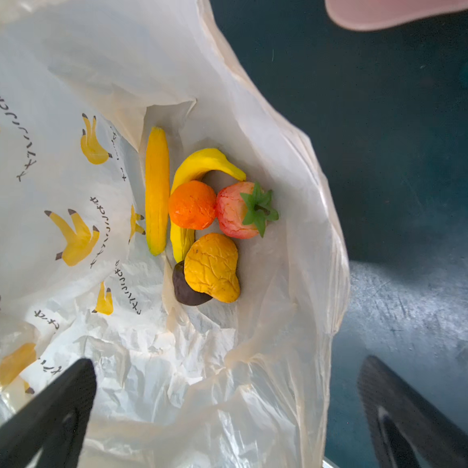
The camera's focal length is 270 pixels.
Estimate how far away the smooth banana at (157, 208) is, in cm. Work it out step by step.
True size ≈ 17.0 cm
Edges: (157, 127), (157, 254)
Size in the image = 254 − 127 = 127 px
Depth = focal length × true size / size in the image = 270 × 17.0 / 127 = 36.1 cm
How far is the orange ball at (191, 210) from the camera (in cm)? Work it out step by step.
True size ≈ 5.3 cm
Edges: (191, 228), (192, 180)
Size in the image = √((192 − 191)² + (228 − 180)²) = 48 px
Depth = focal length × true size / size in the image = 270 × 5.3 / 48 = 29.8 cm
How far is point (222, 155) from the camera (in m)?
0.302
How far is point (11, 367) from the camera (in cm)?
17.6
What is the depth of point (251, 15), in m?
0.252
